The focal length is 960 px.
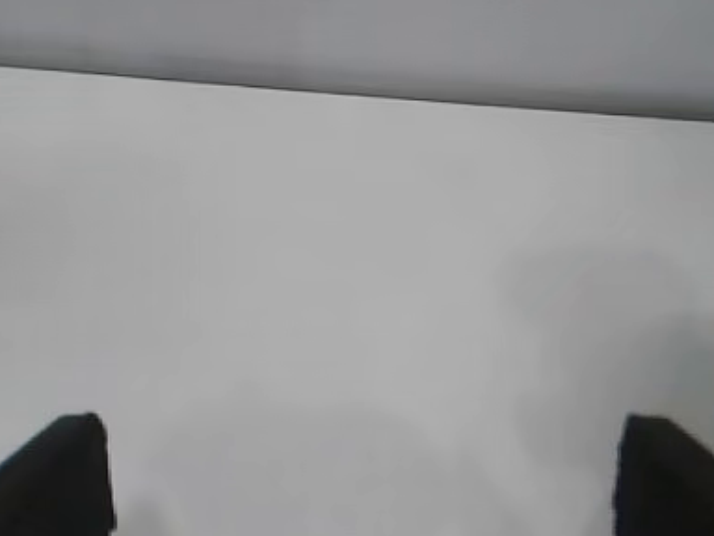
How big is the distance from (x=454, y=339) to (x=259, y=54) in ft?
0.43

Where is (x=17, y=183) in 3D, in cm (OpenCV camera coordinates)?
(-10.3, -2.6, 29.3)

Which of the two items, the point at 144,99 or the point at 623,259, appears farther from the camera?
the point at 623,259

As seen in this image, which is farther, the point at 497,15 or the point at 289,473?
the point at 497,15

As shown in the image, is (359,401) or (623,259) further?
(623,259)

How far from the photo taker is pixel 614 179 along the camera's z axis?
1.434ft

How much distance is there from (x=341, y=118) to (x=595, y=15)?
4.34 inches

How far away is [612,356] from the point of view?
1.281ft

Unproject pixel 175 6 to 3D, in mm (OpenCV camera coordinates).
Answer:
(-64, -92, 340)

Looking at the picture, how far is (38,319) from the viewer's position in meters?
0.28

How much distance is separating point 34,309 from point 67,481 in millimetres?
184

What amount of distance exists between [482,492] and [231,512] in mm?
94

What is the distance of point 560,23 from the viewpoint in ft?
1.26

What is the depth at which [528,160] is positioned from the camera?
1.371ft

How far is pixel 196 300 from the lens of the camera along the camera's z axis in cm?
30.6

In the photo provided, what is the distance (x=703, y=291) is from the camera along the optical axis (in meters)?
0.42

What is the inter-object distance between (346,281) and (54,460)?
0.781ft

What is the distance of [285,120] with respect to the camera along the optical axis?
1.178 ft

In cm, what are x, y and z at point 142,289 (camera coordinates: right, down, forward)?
(-6.7, 0.7, 29.9)

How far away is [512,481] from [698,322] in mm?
129

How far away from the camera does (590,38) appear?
396mm
